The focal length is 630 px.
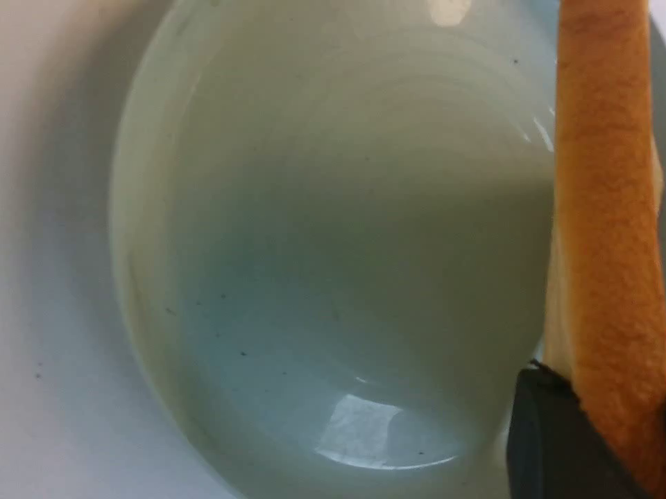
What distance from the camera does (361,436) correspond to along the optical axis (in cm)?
17.5

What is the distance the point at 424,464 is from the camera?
184 millimetres

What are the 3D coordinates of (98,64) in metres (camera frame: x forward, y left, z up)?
(0.143, 0.052, 0.042)

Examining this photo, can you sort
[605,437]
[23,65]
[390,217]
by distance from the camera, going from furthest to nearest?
[390,217], [23,65], [605,437]

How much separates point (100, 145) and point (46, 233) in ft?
0.08

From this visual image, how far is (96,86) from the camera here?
14.3 cm

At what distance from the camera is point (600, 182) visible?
10.1 cm

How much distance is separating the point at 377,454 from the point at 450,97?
10.3 centimetres

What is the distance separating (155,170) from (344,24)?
0.203 ft

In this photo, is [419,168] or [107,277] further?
[419,168]

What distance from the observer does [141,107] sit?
0.475 ft

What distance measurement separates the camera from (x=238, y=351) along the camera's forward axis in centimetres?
16.0

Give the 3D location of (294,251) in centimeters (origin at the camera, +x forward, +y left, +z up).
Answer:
(16.3, 1.0, -0.1)

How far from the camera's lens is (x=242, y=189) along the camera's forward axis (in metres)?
0.16

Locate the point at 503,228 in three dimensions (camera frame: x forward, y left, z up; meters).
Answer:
(0.186, -0.051, 0.006)

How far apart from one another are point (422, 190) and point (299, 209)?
0.04 meters

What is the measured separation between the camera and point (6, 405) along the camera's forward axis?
14.4cm

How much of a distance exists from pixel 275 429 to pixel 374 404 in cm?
2.9

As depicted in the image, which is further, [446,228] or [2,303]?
[446,228]

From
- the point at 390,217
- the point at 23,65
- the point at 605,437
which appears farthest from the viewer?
the point at 390,217

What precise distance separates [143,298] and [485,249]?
9.7cm

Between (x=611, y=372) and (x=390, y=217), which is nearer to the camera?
(x=611, y=372)

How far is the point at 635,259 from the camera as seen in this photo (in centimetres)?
9.8
